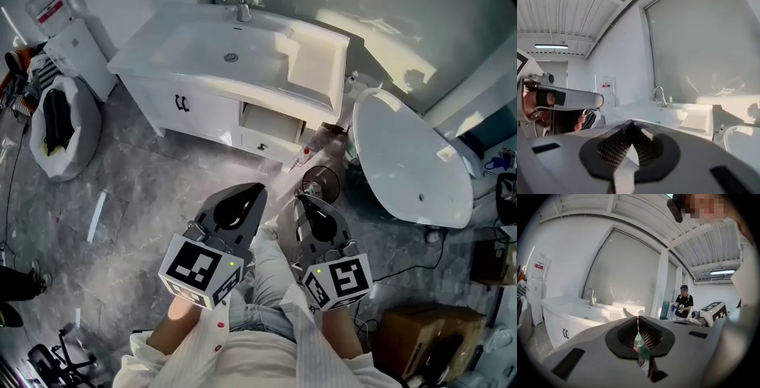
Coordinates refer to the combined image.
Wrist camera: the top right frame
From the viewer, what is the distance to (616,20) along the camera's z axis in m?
1.366

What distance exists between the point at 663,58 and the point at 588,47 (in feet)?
10.782

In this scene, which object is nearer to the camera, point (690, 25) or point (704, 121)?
point (704, 121)

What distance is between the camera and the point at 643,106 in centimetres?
105.7

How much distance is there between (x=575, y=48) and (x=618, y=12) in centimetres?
268.0

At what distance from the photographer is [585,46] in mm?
2539

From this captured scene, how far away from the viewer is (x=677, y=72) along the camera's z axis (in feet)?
3.045

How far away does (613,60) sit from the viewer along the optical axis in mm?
1651

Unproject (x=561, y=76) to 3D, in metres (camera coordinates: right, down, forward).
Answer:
(-3.499, -0.785, 2.855)

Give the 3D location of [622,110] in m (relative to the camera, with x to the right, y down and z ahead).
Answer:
(-0.181, 0.163, 0.949)

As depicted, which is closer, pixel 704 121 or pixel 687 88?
pixel 704 121

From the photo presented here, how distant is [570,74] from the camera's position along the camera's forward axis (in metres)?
3.052

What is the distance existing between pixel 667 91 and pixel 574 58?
14.225 ft

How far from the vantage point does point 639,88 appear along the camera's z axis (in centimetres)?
122.3

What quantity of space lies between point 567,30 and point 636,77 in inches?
97.14

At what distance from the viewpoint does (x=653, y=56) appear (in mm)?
1120

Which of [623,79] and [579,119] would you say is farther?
[623,79]
